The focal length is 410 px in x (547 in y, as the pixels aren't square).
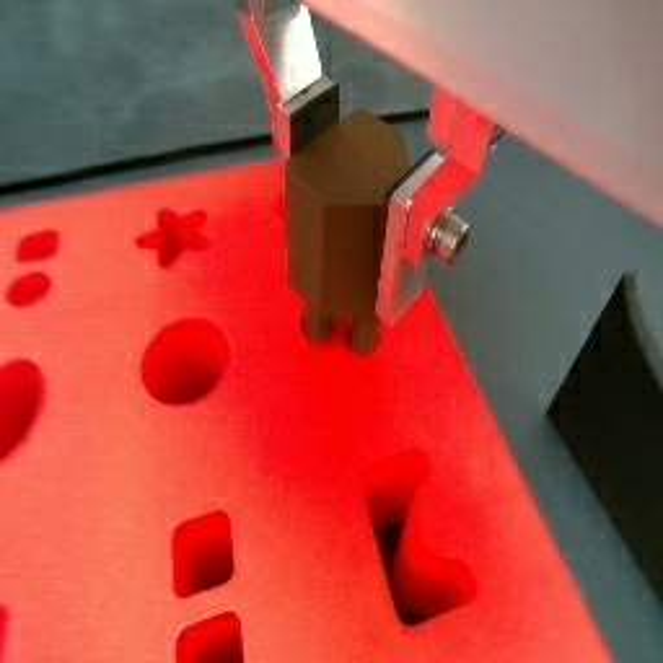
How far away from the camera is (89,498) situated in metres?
0.14

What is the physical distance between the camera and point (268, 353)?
0.17 meters

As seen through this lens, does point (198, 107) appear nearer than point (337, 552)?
No

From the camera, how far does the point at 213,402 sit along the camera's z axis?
0.16 meters

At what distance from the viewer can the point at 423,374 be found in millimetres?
166

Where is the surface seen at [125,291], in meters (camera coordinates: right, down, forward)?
(-0.092, -0.015, 0.188)

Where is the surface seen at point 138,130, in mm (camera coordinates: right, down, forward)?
(-149, -123, 324)

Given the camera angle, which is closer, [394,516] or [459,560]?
[459,560]

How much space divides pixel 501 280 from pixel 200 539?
0.727 feet

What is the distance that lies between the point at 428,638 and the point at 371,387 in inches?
2.72

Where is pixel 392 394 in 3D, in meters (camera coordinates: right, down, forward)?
(0.027, 0.018, 0.161)

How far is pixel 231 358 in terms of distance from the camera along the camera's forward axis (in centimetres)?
16.9

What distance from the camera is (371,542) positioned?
5.17 inches

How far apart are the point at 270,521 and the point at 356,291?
65mm

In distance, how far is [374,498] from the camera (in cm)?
15.8

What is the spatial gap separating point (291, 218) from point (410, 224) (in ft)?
0.14

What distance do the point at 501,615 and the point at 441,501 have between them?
3.0 cm

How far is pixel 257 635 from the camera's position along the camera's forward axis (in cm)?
11.7

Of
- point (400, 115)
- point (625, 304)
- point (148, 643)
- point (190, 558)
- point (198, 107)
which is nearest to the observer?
point (148, 643)

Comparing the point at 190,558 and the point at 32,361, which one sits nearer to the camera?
the point at 190,558

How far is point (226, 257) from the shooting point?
201 millimetres

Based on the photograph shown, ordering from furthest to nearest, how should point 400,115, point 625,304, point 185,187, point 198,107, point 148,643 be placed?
1. point 400,115
2. point 198,107
3. point 185,187
4. point 625,304
5. point 148,643

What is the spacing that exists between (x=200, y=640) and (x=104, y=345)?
0.10 meters
